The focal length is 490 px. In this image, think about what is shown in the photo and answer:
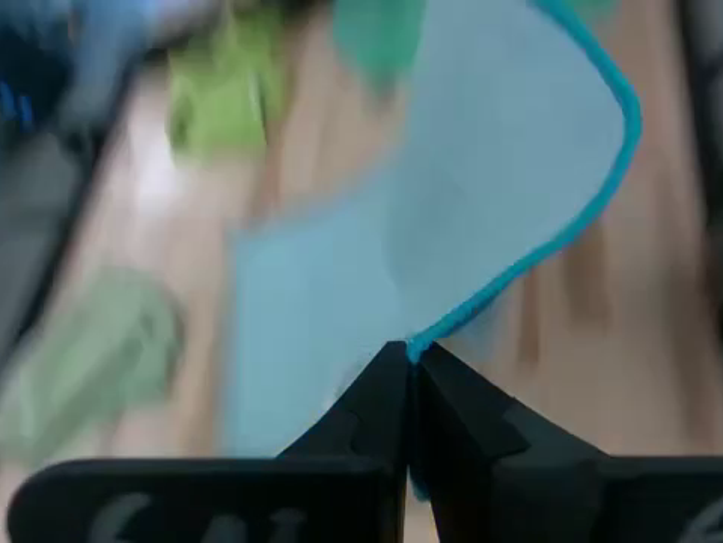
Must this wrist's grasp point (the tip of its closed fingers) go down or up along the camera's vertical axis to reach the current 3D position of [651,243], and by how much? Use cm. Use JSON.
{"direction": "up", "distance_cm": 3.8}

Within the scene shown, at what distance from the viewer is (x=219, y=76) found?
62.3 cm

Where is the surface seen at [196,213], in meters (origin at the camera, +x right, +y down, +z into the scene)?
(-0.192, -0.067, 0.569)

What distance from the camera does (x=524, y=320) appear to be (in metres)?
0.334

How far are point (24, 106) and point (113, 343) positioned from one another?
10.811ft

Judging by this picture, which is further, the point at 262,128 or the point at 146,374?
the point at 262,128

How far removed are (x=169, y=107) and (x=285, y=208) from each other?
1.123 feet

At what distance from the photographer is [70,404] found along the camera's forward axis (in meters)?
0.508

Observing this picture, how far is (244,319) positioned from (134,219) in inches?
10.76

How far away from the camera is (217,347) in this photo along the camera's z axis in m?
0.462

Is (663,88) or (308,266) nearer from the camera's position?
(663,88)

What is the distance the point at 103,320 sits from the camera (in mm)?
523

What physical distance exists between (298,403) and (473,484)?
0.344m

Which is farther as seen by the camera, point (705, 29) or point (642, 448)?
point (705, 29)

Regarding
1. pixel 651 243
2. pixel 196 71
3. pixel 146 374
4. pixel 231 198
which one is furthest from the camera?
pixel 196 71

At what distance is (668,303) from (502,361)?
0.106 metres

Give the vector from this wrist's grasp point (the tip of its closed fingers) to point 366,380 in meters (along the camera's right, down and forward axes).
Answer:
(-0.009, -0.002, -0.027)

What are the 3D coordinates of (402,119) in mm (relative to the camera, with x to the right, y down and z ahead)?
(40, -146, 472)

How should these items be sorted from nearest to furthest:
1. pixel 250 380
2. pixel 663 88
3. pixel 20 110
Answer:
pixel 663 88 < pixel 250 380 < pixel 20 110

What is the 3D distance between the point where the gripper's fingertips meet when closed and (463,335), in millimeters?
251

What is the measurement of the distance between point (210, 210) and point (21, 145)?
135.47 inches

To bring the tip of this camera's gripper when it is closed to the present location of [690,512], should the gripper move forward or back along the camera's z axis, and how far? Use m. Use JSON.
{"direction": "back", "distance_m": 0.074}

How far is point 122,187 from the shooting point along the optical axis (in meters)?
0.678

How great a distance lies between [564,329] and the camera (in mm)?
319

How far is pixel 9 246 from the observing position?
270.8 centimetres

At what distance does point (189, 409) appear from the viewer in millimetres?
447

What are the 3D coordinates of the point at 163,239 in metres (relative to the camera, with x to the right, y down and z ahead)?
(-0.235, -0.038, 0.579)
